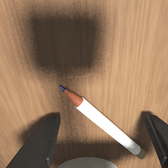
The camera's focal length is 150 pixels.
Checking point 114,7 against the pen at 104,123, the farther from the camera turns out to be the pen at 104,123.
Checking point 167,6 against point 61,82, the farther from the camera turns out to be point 61,82.
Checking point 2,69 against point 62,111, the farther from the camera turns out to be point 62,111.
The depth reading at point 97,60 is 10.2 cm.
